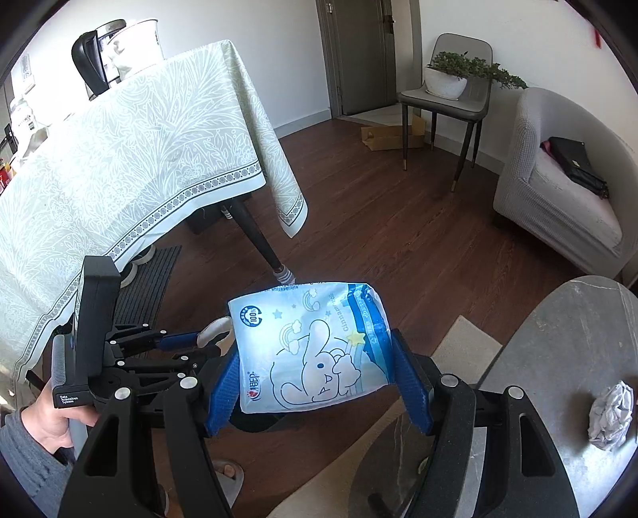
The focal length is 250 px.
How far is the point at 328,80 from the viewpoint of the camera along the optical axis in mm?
1644

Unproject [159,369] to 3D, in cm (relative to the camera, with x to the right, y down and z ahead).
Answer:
(-13.1, 8.4, 15.9)

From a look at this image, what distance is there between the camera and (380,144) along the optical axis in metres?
1.36

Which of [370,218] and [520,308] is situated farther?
[370,218]

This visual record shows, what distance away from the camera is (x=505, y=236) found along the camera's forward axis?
2.727 feet

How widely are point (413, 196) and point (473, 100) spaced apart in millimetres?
664

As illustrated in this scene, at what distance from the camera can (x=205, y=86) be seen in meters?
0.27

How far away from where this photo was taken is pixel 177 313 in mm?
803

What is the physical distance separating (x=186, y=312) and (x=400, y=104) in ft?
9.08

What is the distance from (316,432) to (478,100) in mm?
1561

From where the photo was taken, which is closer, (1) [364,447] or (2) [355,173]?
(1) [364,447]

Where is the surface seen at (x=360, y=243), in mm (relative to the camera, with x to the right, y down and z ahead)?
(157, -93, 904)

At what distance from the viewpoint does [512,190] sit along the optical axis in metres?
0.66

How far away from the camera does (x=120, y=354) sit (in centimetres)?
15.0

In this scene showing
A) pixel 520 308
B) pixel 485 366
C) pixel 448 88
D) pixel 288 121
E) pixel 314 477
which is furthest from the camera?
pixel 288 121

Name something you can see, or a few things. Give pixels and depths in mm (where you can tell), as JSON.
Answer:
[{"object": "light blue tissue pack", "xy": [315, 350], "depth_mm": 104}, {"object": "crumpled paper ball", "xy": [612, 414]}, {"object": "round grey bench", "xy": [578, 338]}]

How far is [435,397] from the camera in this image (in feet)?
0.22

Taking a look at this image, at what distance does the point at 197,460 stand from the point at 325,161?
4.877 feet
